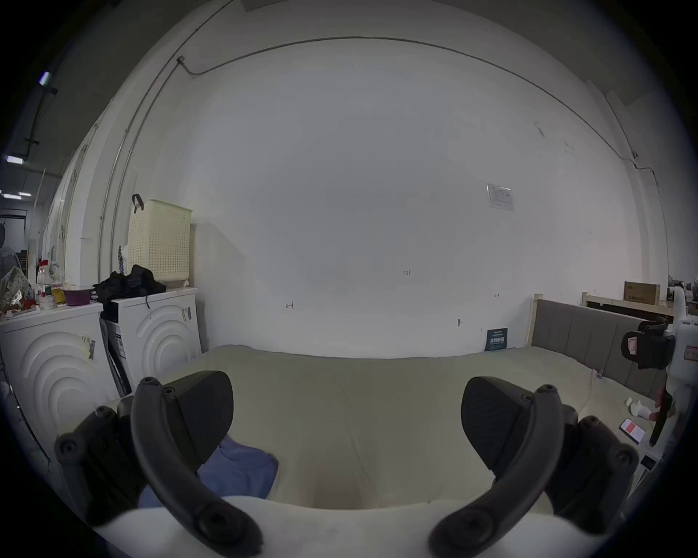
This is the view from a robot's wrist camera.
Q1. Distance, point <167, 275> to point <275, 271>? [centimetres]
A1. 66.7

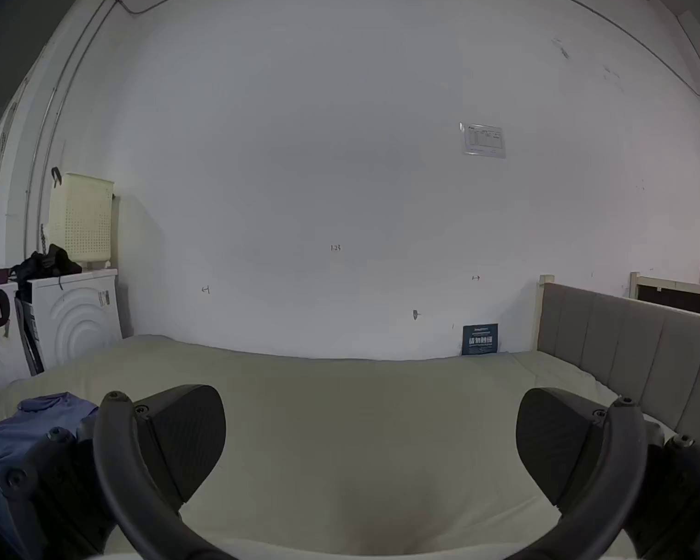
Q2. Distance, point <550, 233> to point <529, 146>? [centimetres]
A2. 45.1

